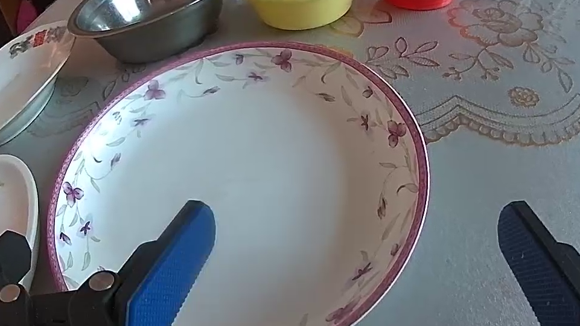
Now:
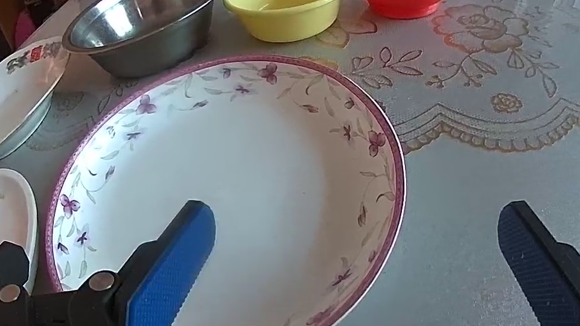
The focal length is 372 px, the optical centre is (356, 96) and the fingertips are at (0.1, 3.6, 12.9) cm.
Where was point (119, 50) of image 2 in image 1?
[126, 34]
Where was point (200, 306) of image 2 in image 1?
[201, 305]
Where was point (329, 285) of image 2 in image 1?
[349, 279]
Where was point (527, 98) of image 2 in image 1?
[543, 92]
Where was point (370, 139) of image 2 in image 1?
[390, 129]
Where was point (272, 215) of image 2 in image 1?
[287, 207]
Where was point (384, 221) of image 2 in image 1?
[407, 213]
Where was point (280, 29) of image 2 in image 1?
[293, 16]
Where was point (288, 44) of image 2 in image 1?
[301, 32]
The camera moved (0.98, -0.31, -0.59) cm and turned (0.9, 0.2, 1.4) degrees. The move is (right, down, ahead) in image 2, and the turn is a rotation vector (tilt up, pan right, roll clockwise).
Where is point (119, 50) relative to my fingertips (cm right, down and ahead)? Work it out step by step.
In image 1: (126, 34)
Lens distortion: too large to triangulate
Depth by eye: about 24.4 cm
Right of the camera: about -18.4 cm
Down from the camera: about -3.6 cm
From the fingertips = (right, down, depth) - fingertips = (-18.4, -3.6, 24.4) - (0.1, 3.6, 12.9) = (-18.5, -7.2, 11.5) cm
Would closing now pinch that exact spot? no
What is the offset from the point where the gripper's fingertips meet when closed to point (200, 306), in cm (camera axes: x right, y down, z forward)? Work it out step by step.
In image 1: (201, 305)
Lens distortion: too large to triangulate
Depth by eye: about 14.1 cm
Right of the camera: about -7.2 cm
Down from the camera: about 9.7 cm
From the fingertips = (right, down, depth) - fingertips = (-7.2, 9.7, 14.1) - (0.1, 3.6, 12.9) = (-7.3, 6.1, 1.2) cm
Would closing now pinch that exact spot? no
